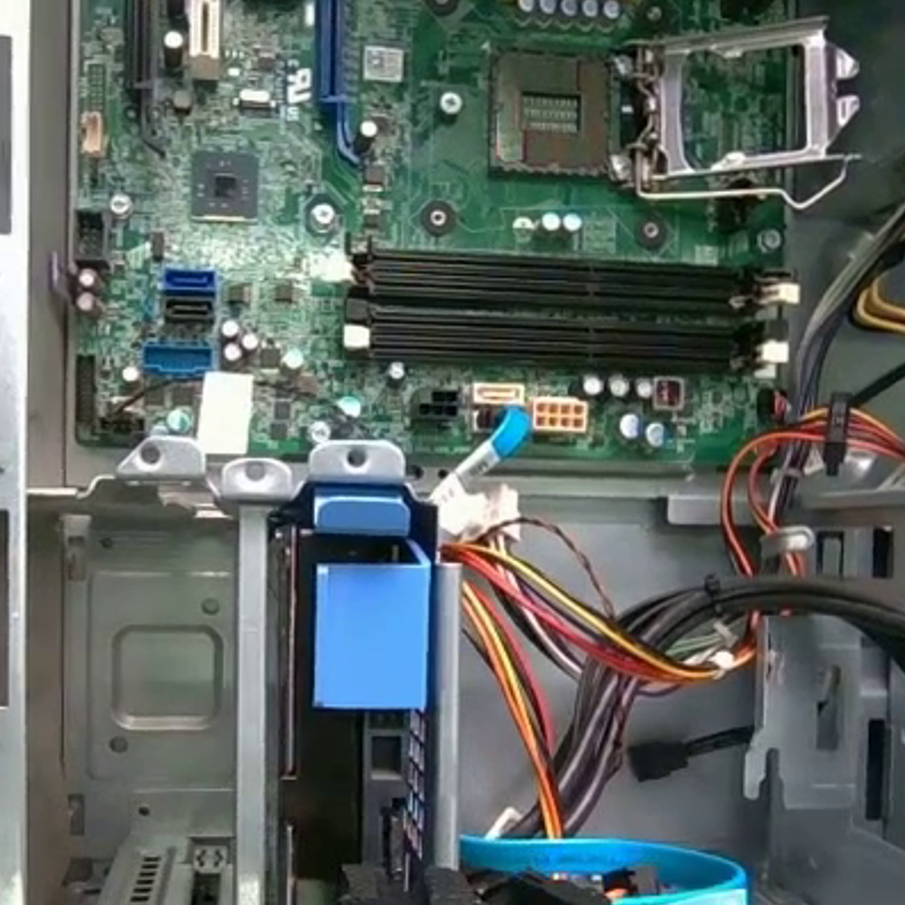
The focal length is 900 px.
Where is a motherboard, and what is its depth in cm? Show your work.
Pixel: (361, 201)
Opposite edges: (74, 231), (783, 231)
Apparent size = 783 − 74 = 709 px
True size ≈ 24.0 cm
Depth = focal length × true size ÷ apparent size = 900 × 24.0 ÷ 709 = 30.5 cm
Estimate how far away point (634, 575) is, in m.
0.324
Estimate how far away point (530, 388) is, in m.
0.303
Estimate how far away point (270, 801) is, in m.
0.166
